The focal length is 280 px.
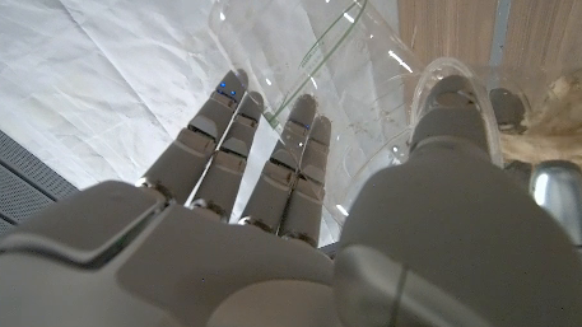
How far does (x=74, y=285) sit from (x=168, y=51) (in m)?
0.568

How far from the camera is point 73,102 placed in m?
0.553

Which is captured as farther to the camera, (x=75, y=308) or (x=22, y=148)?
(x=22, y=148)

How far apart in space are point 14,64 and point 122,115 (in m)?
0.195

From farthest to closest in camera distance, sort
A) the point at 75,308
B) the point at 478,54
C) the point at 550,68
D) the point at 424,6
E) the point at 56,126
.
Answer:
1. the point at 56,126
2. the point at 424,6
3. the point at 478,54
4. the point at 550,68
5. the point at 75,308

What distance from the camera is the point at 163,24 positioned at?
0.502 metres

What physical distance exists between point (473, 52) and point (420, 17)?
137mm

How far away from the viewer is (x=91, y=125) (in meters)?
0.592

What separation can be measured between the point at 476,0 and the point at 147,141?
65.0 cm

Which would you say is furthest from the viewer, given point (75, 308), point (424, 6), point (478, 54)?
point (424, 6)

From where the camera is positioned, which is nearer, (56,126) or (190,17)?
(190,17)

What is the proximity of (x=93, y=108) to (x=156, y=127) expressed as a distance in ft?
0.417

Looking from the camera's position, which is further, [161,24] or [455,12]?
[161,24]

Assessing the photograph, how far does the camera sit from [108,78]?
0.540 meters

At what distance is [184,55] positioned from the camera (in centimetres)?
54.2

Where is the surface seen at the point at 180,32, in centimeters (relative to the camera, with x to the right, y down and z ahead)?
(-21.0, -22.8, 51.4)

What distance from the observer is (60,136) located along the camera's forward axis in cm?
59.3

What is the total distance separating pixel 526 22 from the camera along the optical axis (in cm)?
30.9

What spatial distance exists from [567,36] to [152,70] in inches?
23.64

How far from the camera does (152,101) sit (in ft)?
1.924

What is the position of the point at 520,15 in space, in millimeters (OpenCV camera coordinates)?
(240, -144, 314)

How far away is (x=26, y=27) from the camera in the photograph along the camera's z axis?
45.7 cm

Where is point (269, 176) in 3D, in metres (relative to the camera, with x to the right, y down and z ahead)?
(-0.010, 0.005, 0.126)
